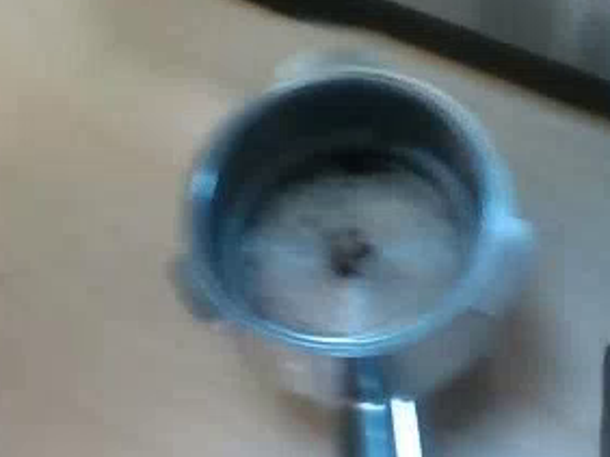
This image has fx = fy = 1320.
In this picture, how far from the camera is the metal holder at (345, 224)?

26.2 centimeters

Is the spot at pixel (585, 423) further back in the scene than the spot at pixel (189, 256)? True or false?

True

How far off is the spot at pixel (539, 323) from whoever took this picture?

29.6 centimeters

